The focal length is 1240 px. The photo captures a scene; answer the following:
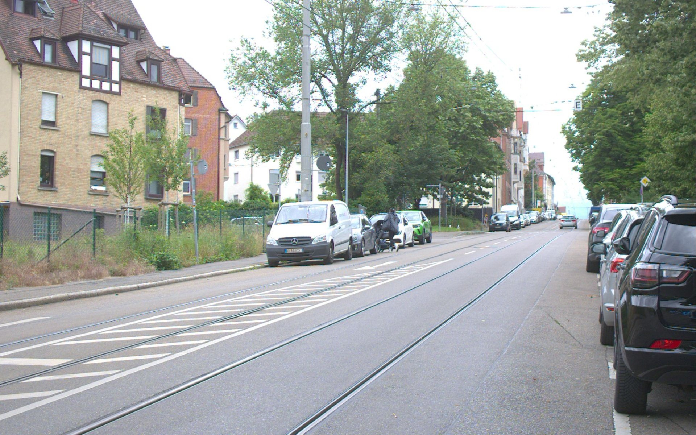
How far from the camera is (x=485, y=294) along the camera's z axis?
71.0 feet

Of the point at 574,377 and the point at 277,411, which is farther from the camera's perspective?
the point at 574,377

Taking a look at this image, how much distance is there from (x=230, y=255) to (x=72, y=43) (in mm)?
33250

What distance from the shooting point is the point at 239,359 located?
40.7 ft

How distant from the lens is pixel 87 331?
51.1 feet

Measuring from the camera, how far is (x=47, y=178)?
63.3 m

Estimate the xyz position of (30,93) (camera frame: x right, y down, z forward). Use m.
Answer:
(-15.89, -6.00, 62.63)

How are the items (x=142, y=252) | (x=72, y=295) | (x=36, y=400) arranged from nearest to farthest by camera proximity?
(x=36, y=400), (x=72, y=295), (x=142, y=252)

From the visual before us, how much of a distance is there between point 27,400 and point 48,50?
56496 millimetres

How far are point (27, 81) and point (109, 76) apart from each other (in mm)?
5509

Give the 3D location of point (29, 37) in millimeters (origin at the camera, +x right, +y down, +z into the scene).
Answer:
(-16220, -8964, 63807)

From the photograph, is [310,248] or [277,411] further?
[310,248]

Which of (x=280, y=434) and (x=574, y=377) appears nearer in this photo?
(x=280, y=434)

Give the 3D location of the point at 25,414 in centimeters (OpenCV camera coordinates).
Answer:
(-235, 147, 914)

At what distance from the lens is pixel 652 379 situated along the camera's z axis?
8570mm

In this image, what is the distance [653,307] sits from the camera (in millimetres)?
8533

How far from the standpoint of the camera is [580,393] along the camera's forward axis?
33.9 ft

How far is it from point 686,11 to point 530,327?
10.7 metres

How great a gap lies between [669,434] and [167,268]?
75.8ft

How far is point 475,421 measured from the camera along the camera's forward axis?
8875 millimetres

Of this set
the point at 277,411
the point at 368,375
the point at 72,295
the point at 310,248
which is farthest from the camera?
the point at 310,248

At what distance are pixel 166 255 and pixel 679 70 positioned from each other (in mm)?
13550

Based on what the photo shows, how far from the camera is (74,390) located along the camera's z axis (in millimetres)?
10411
